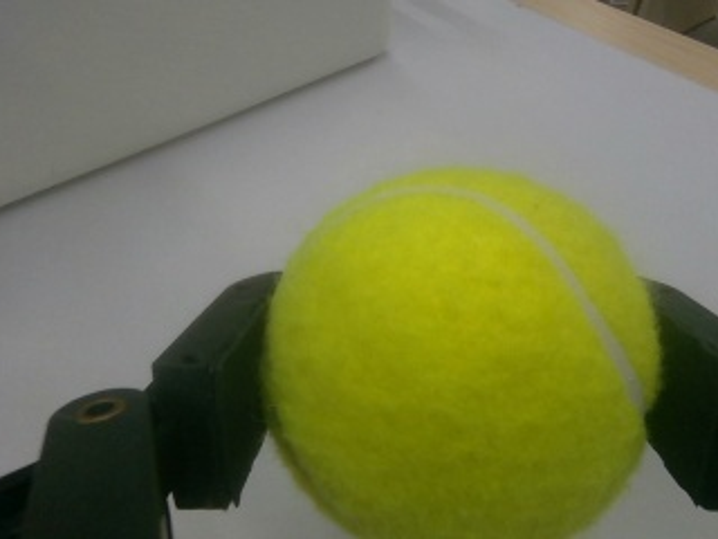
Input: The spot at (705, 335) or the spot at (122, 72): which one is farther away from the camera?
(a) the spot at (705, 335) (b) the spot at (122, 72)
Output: (b) the spot at (122, 72)
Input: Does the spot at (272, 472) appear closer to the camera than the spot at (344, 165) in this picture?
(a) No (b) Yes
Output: (b) Yes
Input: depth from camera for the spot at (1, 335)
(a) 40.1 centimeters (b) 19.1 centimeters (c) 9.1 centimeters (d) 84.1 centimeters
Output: (b) 19.1 centimeters
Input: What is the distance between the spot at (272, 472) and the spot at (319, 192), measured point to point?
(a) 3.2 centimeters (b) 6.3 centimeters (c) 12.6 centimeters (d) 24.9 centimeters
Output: (c) 12.6 centimeters
